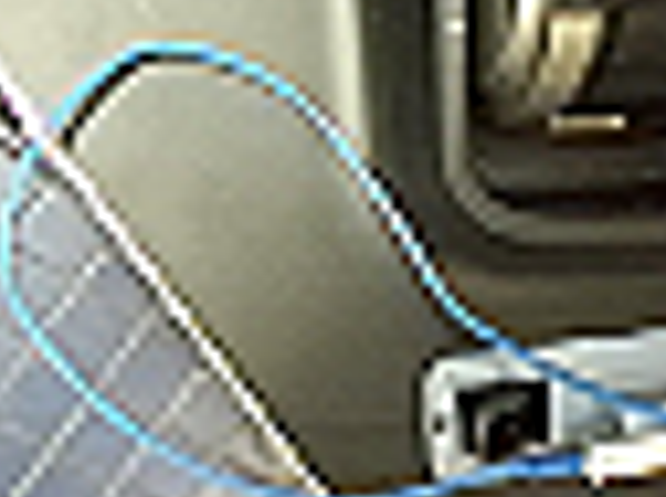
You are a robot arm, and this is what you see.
The spot at pixel (121,47) lies at roughly 36.0 cm from the camera.
Along the camera's viewing axis, the spot at pixel (533,259) is 38.3 cm out.
The spot at pixel (396,385) sits 38.2 cm from the camera.
The spot at pixel (227,290) sits 36.9 cm from the camera.
The estimated distance from the spot at pixel (227,290) to the spot at pixel (607,216) is 15.3 cm.
The depth at the spot at pixel (512,142) is 42.5 cm.
